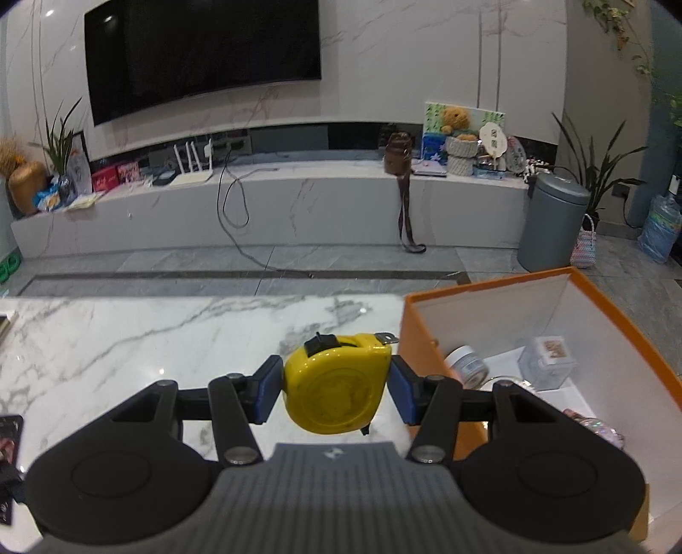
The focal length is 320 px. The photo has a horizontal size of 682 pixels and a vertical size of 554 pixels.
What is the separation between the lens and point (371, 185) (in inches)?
46.77

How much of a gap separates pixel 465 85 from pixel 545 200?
24.39 inches

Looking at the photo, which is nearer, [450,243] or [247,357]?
[247,357]

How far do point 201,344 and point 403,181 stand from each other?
1022 mm

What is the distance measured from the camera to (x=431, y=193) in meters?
1.19

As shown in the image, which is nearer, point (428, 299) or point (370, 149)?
point (428, 299)

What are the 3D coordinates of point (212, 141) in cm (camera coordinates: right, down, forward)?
(-57.8, -68.3, 130.6)

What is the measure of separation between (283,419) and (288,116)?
52.66 inches

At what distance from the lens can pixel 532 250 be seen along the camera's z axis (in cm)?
113.4

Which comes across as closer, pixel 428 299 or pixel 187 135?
pixel 428 299

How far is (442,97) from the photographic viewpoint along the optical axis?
1171mm

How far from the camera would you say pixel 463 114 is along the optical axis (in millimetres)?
1126

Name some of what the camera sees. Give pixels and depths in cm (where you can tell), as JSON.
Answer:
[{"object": "pale cube box", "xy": [548, 356], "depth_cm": 26.7}, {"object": "grey bin", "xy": [552, 222], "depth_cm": 100.2}, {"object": "small jar", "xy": [467, 362], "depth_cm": 28.0}, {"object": "orange box", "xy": [426, 324]}, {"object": "yellow tape measure", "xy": [337, 390], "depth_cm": 12.5}, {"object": "glittery ball", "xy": [597, 428]}]

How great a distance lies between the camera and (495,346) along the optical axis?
0.32m

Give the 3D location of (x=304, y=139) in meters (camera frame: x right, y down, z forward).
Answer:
(-0.148, -0.692, 1.373)

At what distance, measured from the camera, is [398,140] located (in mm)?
1126

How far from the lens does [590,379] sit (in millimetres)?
257

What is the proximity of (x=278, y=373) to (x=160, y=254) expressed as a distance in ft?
4.95
